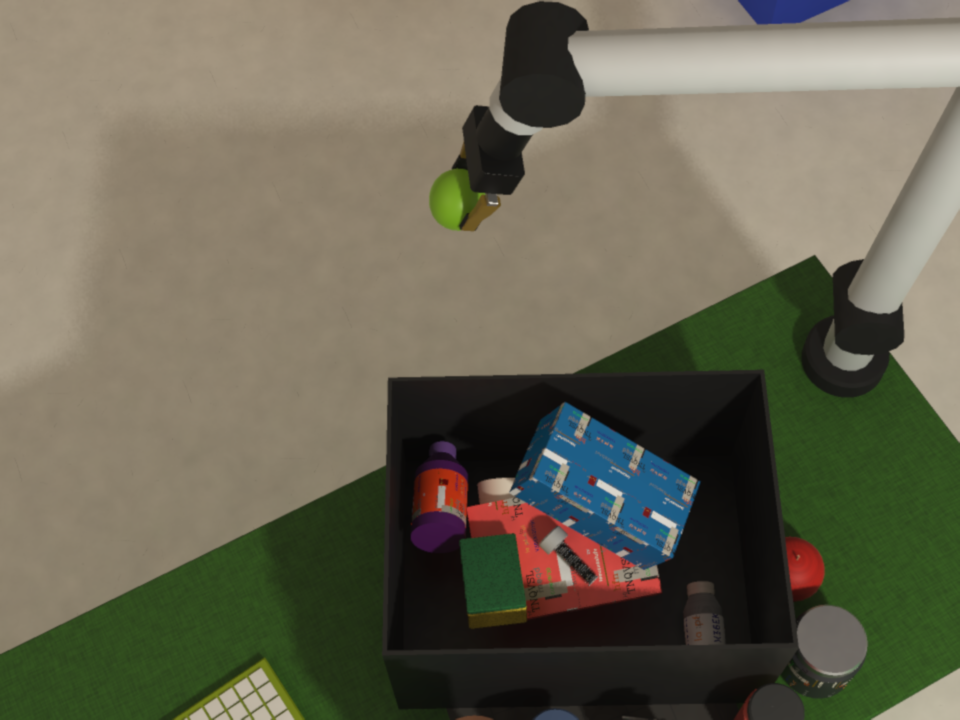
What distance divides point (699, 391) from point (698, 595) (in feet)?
0.760

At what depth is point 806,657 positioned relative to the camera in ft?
4.673

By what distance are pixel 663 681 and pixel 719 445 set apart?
31.8cm

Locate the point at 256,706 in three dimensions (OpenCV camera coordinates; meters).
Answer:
(-0.245, 0.380, 1.489)

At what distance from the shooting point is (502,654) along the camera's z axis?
130.9cm

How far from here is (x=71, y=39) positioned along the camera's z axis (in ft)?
9.217

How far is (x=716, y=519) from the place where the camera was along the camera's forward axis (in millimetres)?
1594

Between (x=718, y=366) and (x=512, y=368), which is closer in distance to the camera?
(x=718, y=366)

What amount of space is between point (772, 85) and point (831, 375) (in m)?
0.543

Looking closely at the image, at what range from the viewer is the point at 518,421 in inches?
60.54

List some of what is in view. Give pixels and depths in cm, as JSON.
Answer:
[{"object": "bolt", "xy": [567, 554], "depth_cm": 144.2}, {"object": "bottle", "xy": [703, 616], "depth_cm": 149.6}]

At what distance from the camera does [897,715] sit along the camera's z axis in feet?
7.006

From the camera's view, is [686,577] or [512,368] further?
[512,368]

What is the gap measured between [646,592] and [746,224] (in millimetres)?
1281

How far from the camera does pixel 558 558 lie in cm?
146.3

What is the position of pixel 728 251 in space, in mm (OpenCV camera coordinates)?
(465, -203, 2539)

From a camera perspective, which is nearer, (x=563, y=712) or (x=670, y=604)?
(x=563, y=712)

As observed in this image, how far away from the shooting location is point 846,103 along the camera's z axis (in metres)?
2.694
